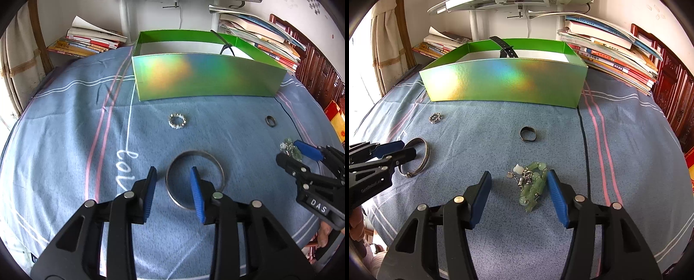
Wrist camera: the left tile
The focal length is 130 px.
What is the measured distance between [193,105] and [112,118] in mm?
117

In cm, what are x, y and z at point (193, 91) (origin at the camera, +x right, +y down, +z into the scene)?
(3.3, -6.8, 18.7)

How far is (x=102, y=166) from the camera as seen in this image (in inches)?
5.08

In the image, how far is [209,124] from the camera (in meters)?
0.166

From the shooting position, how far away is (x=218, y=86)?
183 millimetres

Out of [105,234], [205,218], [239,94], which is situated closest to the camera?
[205,218]

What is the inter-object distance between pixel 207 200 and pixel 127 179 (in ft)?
0.276

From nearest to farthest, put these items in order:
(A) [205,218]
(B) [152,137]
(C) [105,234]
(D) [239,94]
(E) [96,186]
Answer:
(A) [205,218] < (C) [105,234] < (E) [96,186] < (B) [152,137] < (D) [239,94]

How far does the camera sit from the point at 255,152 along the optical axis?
14.2 cm

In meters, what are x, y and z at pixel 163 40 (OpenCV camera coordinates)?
(-0.022, -0.242, 0.269)

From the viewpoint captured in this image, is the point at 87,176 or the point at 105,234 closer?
the point at 105,234

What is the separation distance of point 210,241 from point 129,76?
28.6 centimetres

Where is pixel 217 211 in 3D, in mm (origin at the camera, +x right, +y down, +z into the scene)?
(26, 43, 64)

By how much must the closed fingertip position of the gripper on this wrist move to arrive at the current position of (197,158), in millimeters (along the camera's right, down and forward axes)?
(27, -11, 8)

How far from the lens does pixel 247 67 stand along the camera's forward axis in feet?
0.507

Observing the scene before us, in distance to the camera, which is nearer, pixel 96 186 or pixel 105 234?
pixel 105 234

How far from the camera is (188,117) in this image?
0.173m

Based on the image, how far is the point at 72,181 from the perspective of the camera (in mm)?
116

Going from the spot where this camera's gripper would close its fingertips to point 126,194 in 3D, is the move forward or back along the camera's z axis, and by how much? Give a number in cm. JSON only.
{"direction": "back", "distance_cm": 5.7}

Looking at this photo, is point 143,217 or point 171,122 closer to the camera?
point 143,217

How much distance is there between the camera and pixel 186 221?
3.93 inches

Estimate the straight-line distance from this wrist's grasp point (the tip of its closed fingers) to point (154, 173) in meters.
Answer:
0.023

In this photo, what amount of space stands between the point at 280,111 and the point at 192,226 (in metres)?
0.248

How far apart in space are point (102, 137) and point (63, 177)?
0.250 ft

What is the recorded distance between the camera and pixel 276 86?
18.8cm

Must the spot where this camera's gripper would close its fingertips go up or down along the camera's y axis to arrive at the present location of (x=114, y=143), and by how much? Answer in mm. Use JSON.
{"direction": "up", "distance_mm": 26}

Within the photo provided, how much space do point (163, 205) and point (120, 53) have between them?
40.3 cm
